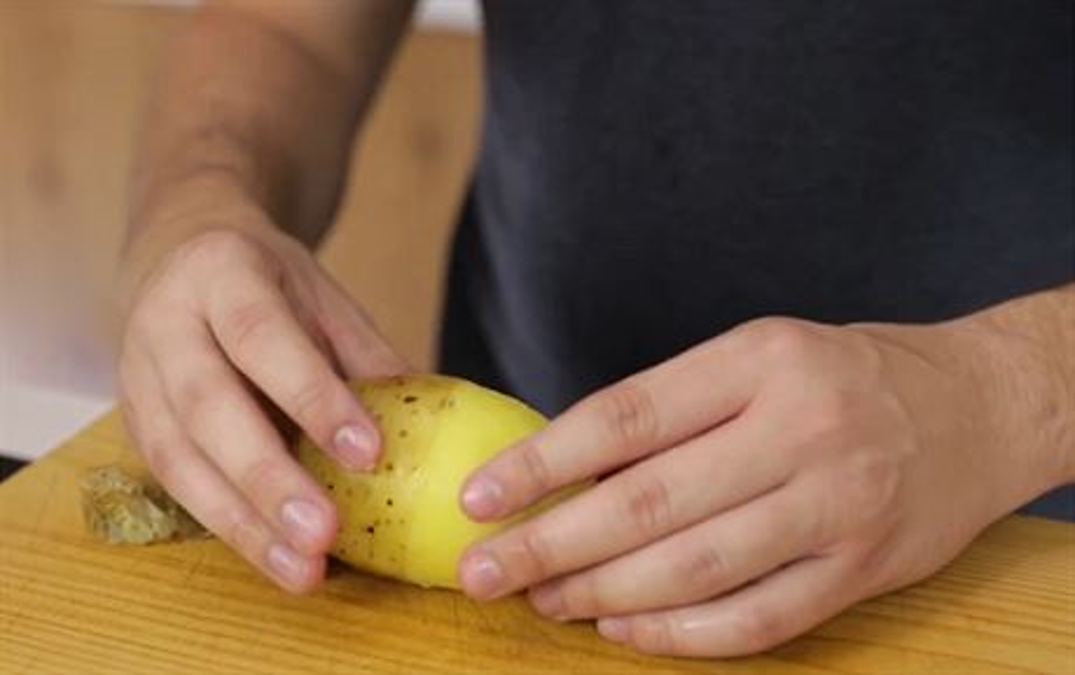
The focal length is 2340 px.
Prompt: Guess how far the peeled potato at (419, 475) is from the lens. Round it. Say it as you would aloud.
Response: Twenty-seven inches

